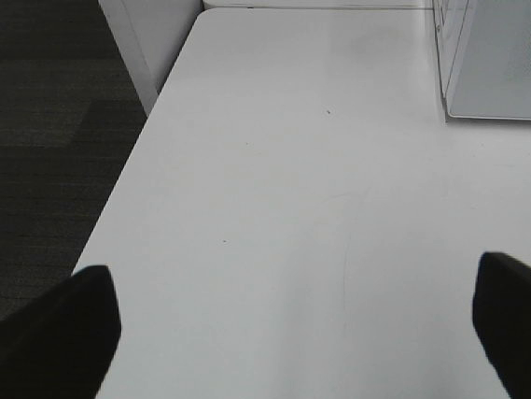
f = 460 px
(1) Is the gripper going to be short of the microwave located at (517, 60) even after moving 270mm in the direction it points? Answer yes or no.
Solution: Yes
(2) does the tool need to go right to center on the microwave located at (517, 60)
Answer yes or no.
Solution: Yes
